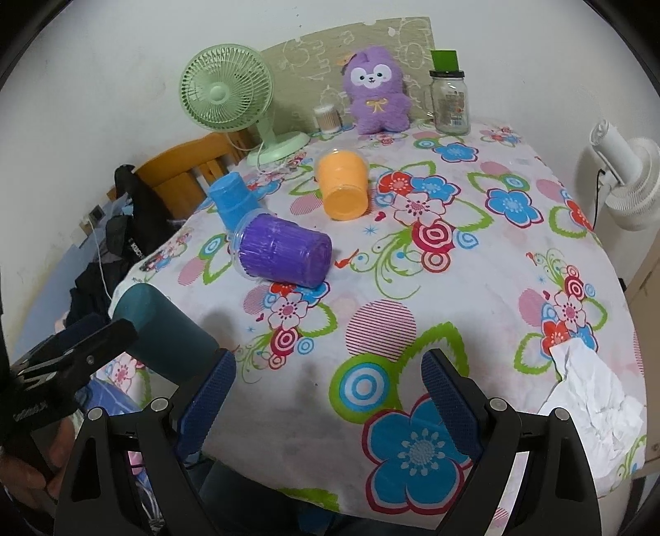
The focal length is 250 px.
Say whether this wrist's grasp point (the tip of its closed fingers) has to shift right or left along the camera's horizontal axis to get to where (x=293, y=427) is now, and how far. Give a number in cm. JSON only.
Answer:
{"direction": "left", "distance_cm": 2.8}

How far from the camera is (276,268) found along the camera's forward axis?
0.23m

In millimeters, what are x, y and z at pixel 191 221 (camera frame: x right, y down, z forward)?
(-289, -128, 471)

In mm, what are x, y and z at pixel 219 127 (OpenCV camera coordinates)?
(-246, -351, 460)

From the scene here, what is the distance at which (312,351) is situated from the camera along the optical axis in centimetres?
21.1

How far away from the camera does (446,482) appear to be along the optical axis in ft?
0.37

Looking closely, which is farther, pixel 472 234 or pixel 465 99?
pixel 465 99

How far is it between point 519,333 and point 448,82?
462mm

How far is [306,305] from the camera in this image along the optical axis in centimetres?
24.4

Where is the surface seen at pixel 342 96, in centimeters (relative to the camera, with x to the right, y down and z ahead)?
(3.7, -48.0, 52.7)

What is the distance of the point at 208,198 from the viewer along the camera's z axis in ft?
1.73

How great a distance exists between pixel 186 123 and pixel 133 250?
1.730ft

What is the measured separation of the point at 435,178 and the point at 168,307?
0.36m

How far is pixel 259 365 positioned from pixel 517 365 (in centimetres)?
21.9

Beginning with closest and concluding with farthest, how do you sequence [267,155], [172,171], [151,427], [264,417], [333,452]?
[151,427] → [333,452] → [264,417] → [267,155] → [172,171]

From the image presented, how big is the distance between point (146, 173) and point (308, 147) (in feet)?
2.52

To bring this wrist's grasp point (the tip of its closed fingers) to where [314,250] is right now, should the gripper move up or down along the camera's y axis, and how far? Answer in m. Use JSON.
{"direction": "up", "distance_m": 0.064}

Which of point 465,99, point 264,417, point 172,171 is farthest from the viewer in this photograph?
point 172,171

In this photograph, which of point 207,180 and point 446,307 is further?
point 207,180

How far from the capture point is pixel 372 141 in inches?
18.62

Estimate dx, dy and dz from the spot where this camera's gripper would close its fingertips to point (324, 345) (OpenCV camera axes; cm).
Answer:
(-0.4, 1.7, 8.2)

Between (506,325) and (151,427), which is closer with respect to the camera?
(151,427)

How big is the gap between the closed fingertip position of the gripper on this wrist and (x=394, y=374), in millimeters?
76

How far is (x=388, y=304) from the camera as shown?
218mm

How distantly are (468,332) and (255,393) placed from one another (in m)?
0.18

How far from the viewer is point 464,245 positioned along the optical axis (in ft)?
0.76

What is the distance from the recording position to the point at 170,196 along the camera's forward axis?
2.907 ft
